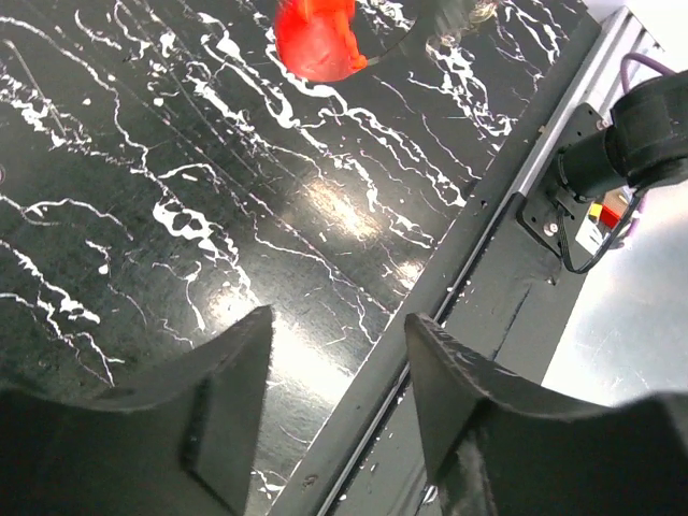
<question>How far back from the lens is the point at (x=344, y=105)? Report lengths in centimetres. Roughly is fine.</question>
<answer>38 cm</answer>
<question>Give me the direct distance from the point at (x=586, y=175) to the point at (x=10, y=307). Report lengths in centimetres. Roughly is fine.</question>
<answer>50 cm</answer>
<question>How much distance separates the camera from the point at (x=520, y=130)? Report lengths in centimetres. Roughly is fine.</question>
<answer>47 cm</answer>
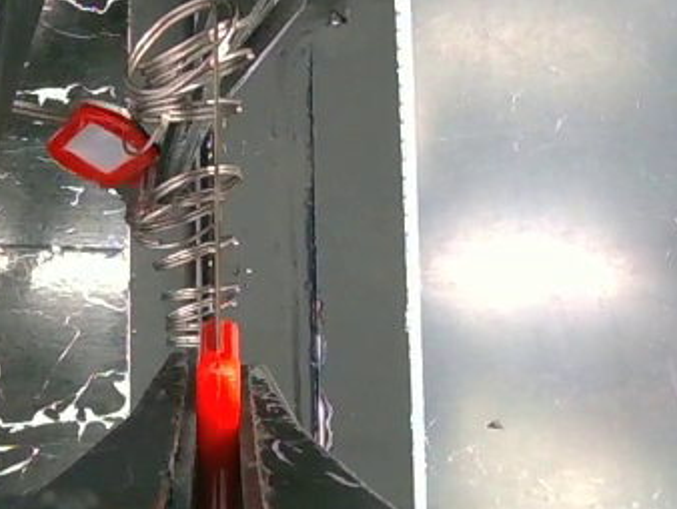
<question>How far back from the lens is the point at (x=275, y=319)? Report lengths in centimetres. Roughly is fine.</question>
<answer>42 cm</answer>
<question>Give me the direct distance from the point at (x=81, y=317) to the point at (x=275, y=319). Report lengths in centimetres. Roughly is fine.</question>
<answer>10 cm</answer>
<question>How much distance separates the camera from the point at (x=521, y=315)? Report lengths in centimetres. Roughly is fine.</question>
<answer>50 cm</answer>
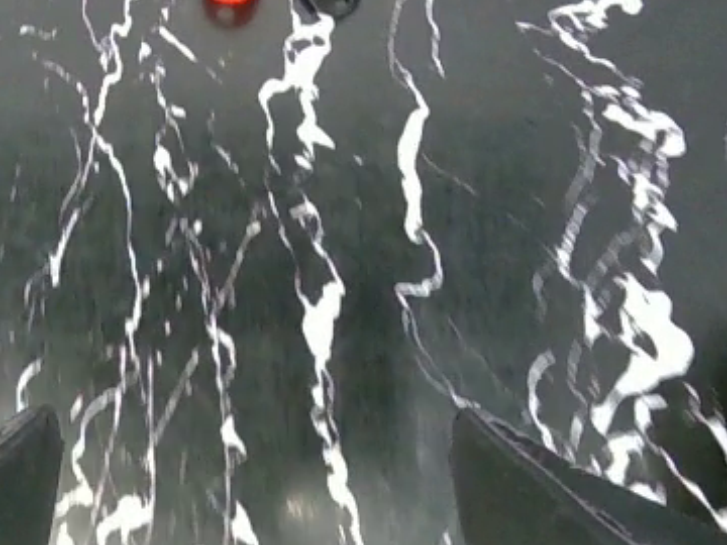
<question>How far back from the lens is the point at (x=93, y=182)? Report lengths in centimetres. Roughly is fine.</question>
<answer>29 cm</answer>
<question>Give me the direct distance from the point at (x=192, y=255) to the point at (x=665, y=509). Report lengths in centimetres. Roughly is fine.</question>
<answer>22 cm</answer>
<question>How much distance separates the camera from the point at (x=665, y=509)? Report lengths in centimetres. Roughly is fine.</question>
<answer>10 cm</answer>
